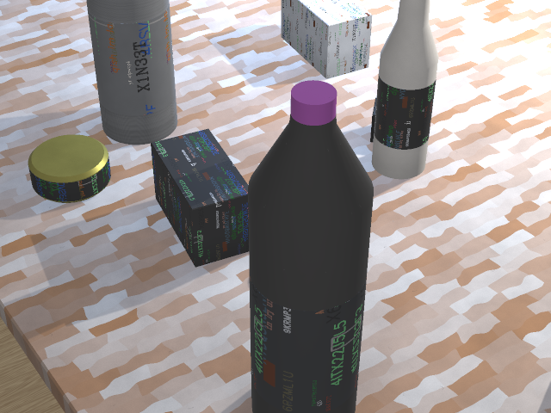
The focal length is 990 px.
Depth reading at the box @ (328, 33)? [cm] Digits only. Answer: 120.2
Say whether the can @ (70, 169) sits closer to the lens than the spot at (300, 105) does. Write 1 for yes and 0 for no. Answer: 0
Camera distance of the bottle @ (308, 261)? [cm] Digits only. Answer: 67.6
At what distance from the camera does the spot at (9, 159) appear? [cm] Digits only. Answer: 110.8
